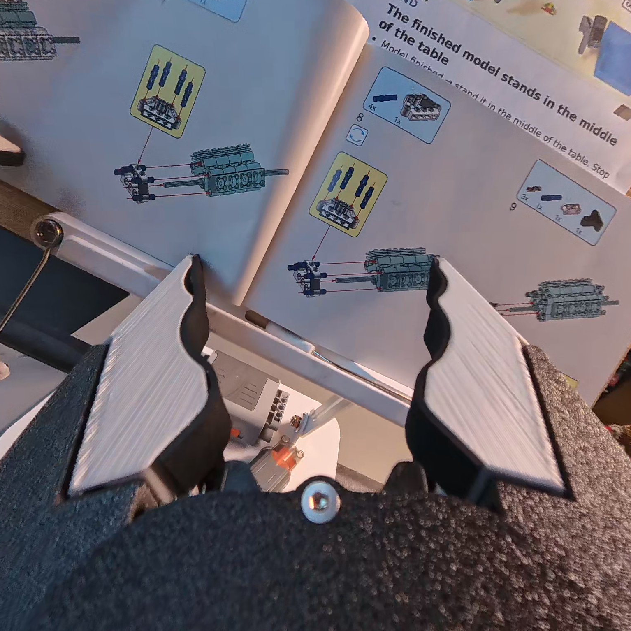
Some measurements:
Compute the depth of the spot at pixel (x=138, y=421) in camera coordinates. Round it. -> Maybe 3 inches.
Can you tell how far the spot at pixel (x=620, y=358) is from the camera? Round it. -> 7 inches from the camera.
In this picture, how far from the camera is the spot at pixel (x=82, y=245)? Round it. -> 5 inches from the camera.
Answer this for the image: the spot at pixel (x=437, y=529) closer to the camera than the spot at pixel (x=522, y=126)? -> Yep.
